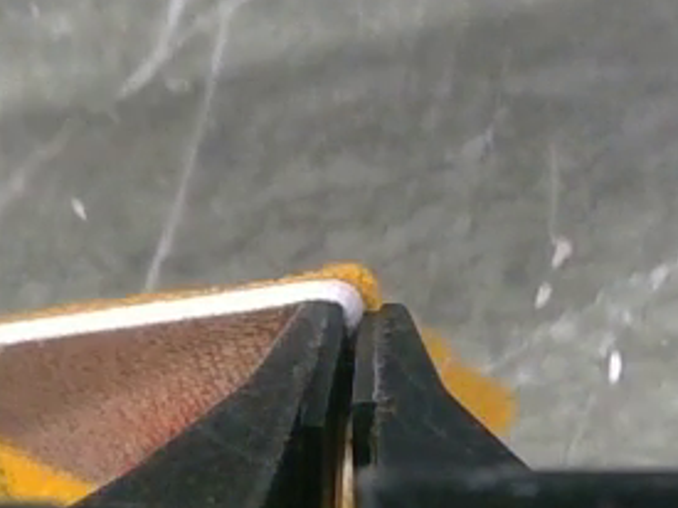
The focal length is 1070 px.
How far is the spot at pixel <380, 6> from me, looking through this camera? (in m)
Answer: 0.365
How much farther off is the spot at pixel <666, 302> than the spot at pixel <282, 479>? (in m)
Answer: 0.251
the spot at pixel <3, 383> or the spot at pixel <481, 459> nearer to camera
Answer: spot at pixel <481, 459>
From where this photo was taken, how far away is the spot at pixel <551, 346>? (in m)
Answer: 0.342
the depth at the spot at pixel <196, 129>? (in m)
Answer: 0.371
